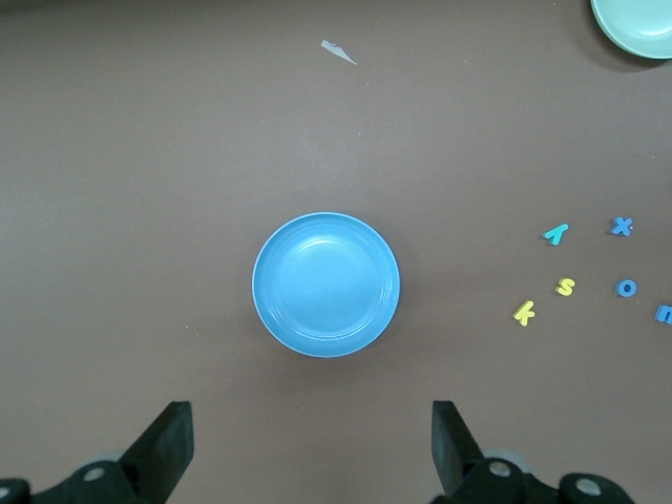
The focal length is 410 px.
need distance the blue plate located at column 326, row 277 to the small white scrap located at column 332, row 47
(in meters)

About 0.307 m.

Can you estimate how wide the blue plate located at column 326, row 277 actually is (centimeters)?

About 19.7 cm.

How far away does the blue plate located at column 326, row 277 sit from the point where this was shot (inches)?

About 22.1 in.

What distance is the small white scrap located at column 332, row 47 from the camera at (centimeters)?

About 53.7 cm.

